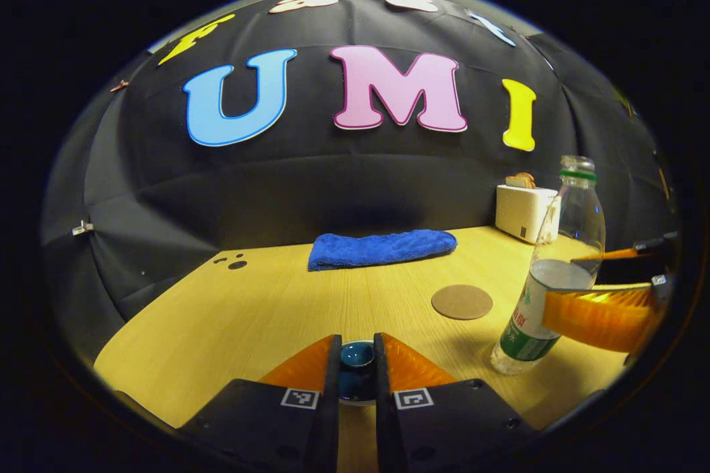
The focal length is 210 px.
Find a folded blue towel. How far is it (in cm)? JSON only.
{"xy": [382, 249], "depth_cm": 49.4}
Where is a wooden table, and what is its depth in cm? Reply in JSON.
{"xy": [246, 315], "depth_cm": 28.8}
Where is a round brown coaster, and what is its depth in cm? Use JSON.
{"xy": [462, 302], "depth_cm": 27.1}
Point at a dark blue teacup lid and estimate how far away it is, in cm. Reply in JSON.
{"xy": [357, 356], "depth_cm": 11.7}
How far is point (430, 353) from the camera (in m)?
0.191
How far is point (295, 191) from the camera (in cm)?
51.8
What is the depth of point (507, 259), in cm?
37.9
